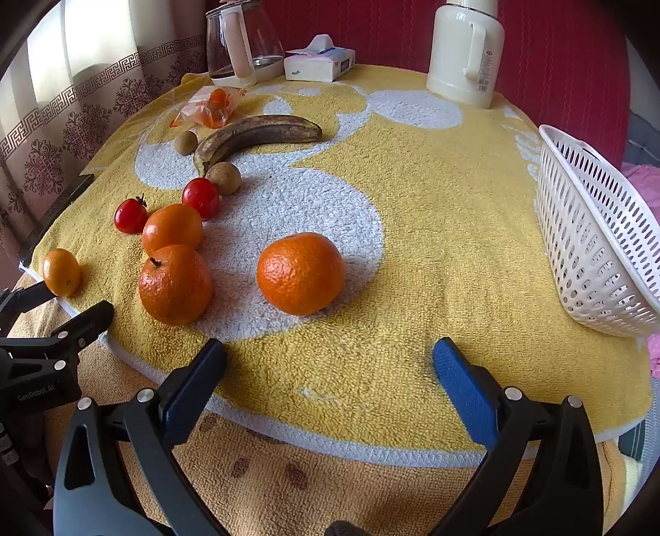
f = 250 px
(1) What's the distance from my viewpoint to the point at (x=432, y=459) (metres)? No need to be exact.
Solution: About 0.08 metres.
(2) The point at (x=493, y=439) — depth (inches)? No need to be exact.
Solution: That's 2 inches.
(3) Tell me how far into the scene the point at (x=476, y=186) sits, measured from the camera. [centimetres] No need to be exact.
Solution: Roughly 18 centimetres from the viewpoint.
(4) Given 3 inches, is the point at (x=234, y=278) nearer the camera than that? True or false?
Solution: false
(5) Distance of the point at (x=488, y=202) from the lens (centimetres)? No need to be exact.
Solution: Somewhere near 17 centimetres.
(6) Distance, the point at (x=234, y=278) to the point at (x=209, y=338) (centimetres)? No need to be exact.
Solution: Straight line: 4 centimetres.
